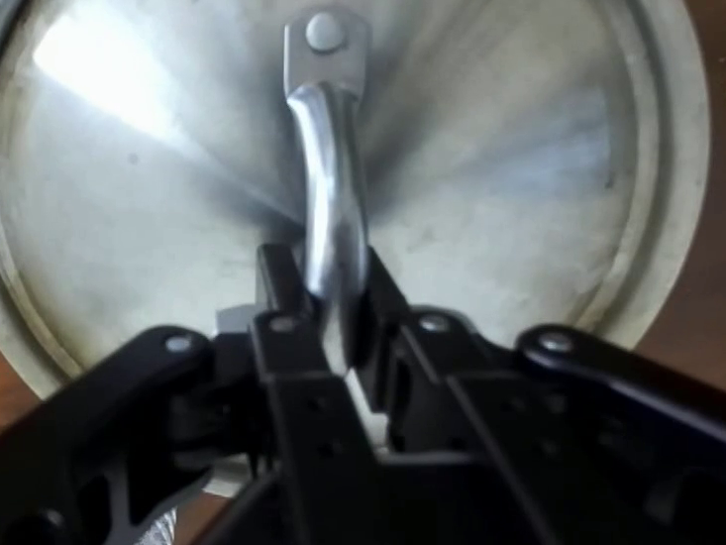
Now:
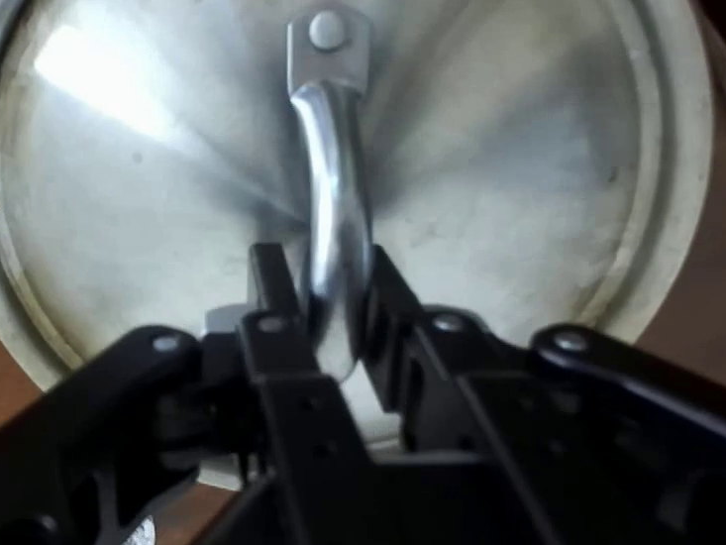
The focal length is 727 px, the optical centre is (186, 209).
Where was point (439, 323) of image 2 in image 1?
on the gripper
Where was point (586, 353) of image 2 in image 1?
on the gripper
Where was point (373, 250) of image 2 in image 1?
moved
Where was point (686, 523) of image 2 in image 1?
on the gripper
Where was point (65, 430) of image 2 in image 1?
on the gripper
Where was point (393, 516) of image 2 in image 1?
on the gripper
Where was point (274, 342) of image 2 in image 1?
on the gripper
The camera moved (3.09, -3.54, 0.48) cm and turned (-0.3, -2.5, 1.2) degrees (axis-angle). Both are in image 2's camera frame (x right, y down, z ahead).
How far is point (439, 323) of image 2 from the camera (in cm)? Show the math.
Same point in image 1: it moves with the camera, so can't triangulate
Estimated depth ≈ 12.7 cm
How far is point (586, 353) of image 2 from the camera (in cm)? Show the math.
Same point in image 1: it moves with the camera, so can't triangulate
Estimated depth ≈ 11.6 cm
